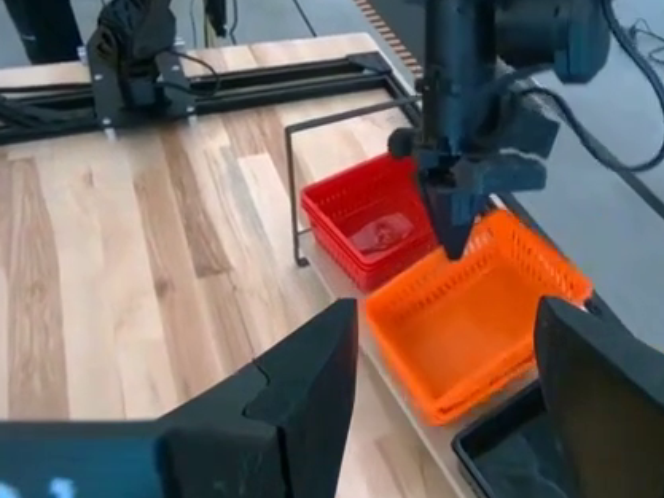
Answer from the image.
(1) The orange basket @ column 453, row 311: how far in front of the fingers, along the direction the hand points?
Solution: Still 13.1 inches.
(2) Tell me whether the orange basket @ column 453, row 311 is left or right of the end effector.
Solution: I'm going with right.
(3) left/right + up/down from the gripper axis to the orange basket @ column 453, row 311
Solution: It's 1.6 inches right and 7.2 inches down in the gripper's frame.
